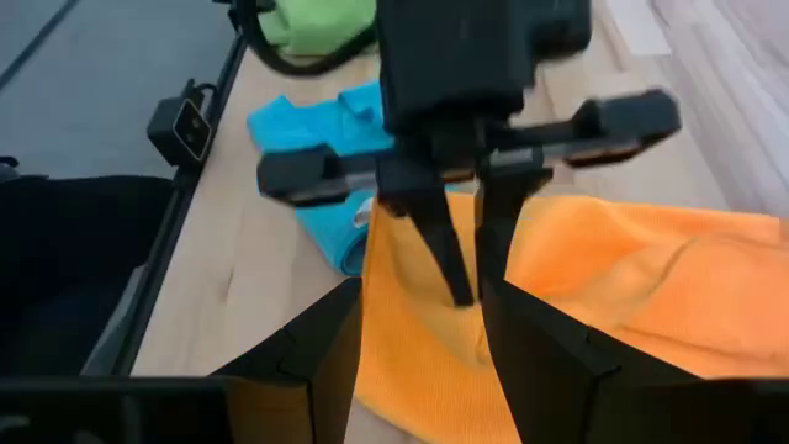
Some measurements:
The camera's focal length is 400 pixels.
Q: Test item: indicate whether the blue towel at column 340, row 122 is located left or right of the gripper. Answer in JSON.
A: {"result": "left"}
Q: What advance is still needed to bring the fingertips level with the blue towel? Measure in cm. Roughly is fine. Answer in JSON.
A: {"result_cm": 30}
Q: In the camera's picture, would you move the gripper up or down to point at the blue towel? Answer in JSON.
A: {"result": "up"}
